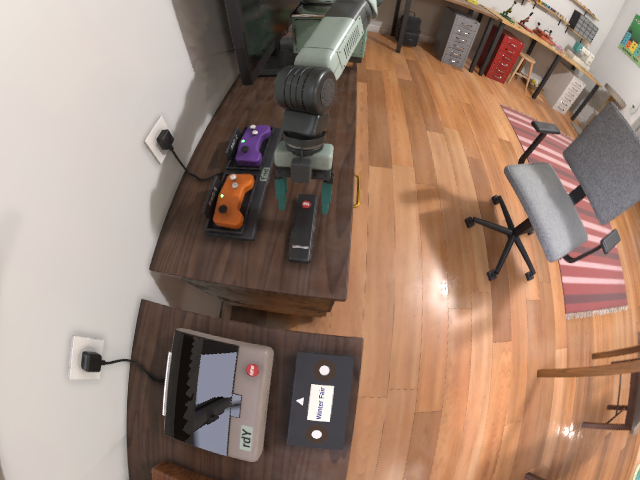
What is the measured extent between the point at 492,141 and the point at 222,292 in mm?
2079

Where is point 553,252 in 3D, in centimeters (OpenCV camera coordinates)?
(93.3, 5.0, 69.7)

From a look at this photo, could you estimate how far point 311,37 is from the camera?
0.304 meters

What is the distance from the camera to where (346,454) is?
354 millimetres

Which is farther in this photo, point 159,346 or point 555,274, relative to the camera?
point 555,274

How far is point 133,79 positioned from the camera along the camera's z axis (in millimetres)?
330

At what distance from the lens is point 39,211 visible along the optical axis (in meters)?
0.197

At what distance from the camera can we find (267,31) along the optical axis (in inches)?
23.28

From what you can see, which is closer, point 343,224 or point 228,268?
point 228,268

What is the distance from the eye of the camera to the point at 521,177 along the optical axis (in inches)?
32.58

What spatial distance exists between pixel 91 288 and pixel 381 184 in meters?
1.329

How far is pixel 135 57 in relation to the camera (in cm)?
30.9

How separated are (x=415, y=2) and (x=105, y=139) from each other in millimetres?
3323

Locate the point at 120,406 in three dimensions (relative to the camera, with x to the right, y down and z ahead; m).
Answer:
(-0.443, 0.370, 0.344)

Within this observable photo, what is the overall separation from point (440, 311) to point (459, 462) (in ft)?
2.696

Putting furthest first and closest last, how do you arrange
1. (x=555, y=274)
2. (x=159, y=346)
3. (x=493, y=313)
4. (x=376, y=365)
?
(x=555, y=274), (x=493, y=313), (x=376, y=365), (x=159, y=346)

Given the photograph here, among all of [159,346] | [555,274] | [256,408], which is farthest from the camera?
[555,274]

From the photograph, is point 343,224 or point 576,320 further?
point 576,320

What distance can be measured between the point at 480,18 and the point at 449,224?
111.77 inches

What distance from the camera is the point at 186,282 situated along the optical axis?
686 millimetres

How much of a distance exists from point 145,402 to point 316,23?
1.150 metres

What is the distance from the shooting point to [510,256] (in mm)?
1175

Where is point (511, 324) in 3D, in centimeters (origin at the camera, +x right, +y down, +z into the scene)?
(102.7, 45.3, 102.2)
